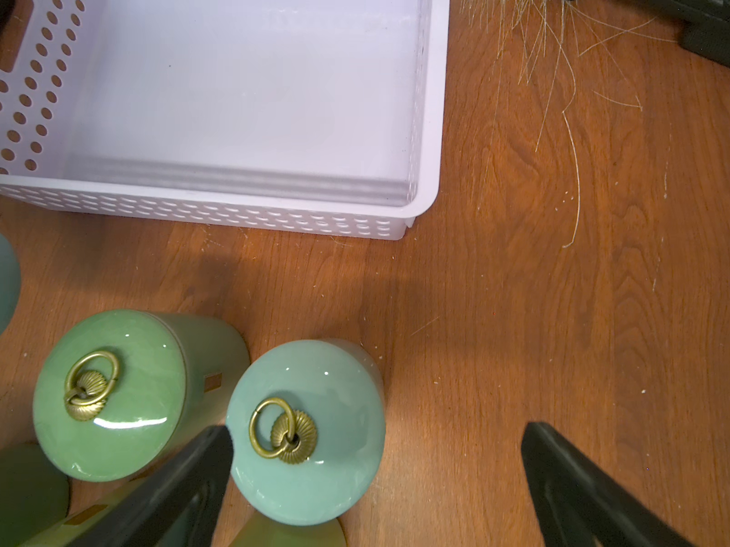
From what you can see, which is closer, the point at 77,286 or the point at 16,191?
the point at 16,191

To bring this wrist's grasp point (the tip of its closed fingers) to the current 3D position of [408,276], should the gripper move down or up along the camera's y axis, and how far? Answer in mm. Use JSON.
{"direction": "up", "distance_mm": 47}

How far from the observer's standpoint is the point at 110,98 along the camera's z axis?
0.947ft

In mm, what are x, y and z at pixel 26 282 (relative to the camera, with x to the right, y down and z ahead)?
(-278, 7, 268)

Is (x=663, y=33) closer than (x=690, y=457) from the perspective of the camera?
No

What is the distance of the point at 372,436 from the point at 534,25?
34.5cm

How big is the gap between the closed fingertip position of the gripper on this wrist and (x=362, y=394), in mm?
56

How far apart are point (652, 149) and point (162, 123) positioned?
42.2 cm

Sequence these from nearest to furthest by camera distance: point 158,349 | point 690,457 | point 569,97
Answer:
point 158,349 < point 690,457 < point 569,97

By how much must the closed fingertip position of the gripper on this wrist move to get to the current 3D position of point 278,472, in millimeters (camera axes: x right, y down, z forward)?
(-45, 36, 49)

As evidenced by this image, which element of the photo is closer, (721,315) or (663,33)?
(721,315)

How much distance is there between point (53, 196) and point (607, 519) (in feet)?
1.069

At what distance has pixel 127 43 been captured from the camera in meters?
0.297

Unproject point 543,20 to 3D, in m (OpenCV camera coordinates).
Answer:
(0.164, -0.217, 0.270)

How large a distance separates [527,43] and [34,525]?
50.6 centimetres

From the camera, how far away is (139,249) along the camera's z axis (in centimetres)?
26.5

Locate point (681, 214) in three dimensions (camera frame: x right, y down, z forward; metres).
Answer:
(0.255, -0.044, 0.232)

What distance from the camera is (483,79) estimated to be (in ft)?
0.870

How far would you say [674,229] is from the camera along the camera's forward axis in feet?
0.756

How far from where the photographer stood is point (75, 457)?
156 millimetres

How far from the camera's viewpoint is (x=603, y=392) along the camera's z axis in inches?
8.55

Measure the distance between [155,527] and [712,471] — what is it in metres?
0.327

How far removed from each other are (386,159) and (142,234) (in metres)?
0.213

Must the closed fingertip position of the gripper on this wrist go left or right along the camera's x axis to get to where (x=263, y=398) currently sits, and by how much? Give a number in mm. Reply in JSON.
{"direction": "left", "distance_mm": 54}

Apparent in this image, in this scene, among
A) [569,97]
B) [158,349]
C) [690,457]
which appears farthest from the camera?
[569,97]

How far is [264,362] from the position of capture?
15.8 cm

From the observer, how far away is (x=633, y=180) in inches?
9.42
